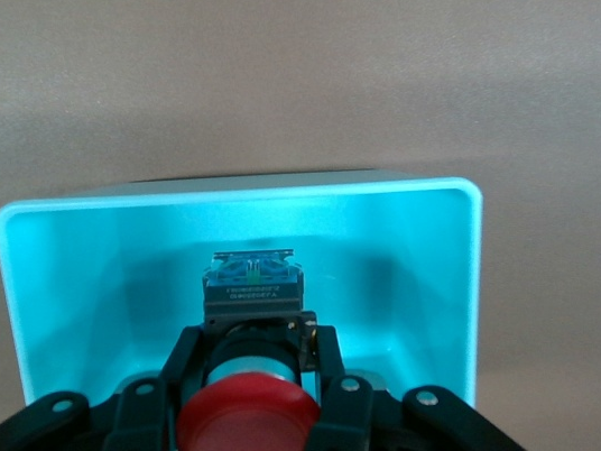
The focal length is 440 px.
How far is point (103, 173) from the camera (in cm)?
19.8
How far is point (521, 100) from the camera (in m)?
0.197
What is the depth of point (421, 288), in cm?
19.5
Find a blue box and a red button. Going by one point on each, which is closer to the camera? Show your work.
Blue box: at (105, 265), depth ≈ 19.7 cm
Red button: at (250, 411), depth ≈ 10.1 cm
Depths: 10.1 < 19.7
Closer to the camera: red button
